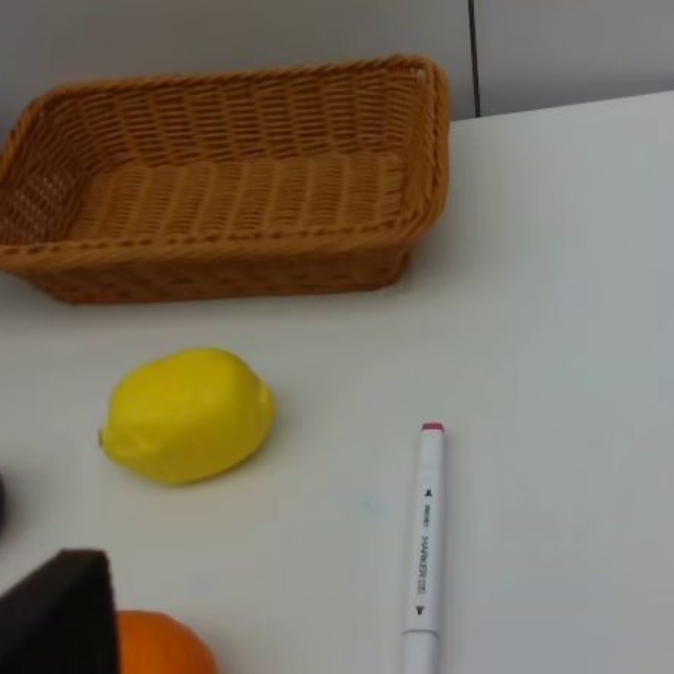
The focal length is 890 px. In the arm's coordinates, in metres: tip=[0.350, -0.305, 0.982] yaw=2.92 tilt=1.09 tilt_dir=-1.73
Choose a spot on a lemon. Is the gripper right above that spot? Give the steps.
Lemon: at (190, 415)
Where the gripper would land: below the picture
Gap right in the picture ≈ -0.130 m
Gap up in the picture ≈ 0.207 m
Picture right, in the arm's axes = (cos(yaw), sin(yaw)) = (cos(2.92), sin(2.92)) = (-0.976, 0.220)
Picture up, in the arm's axes = (-sin(yaw), cos(yaw)) = (-0.220, -0.976)
Move = gap right × picture right + gap up × picture up = -0.130 × (-0.976, 0.220) + 0.207 × (-0.220, -0.976) = (0.081, -0.231) m
Goal = tip + move = (0.350, -0.305) + (0.081, -0.231) = (0.431, -0.536) m
Distance to move = √(0.081² + (-0.231)²) = 0.245 m
Lined up (within 0.02 m)? 0.245 ≥ 0.02, so no
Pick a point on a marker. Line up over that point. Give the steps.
Marker: at (424, 562)
Where the gripper would land: below the picture
Gap right in the picture ≈ -0.020 m
Gap up in the picture ≈ 0.140 m
Picture right, in the arm's axes = (cos(yaw), sin(yaw)) = (cos(2.92), sin(2.92)) = (-0.976, 0.220)
Picture up, in the arm's axes = (-sin(yaw), cos(yaw)) = (-0.220, -0.976)
Move = gap right × picture right + gap up × picture up = -0.020 × (-0.976, 0.220) + 0.140 × (-0.220, -0.976) = (-0.011, -0.141) m
Goal = tip + move = (0.350, -0.305) + (-0.011, -0.141) = (0.339, -0.446) m
Distance to move = √((-0.011)² + (-0.141)²) = 0.141 m
Lined up already (within 0.02 m)? 0.141 ≥ 0.02, so no
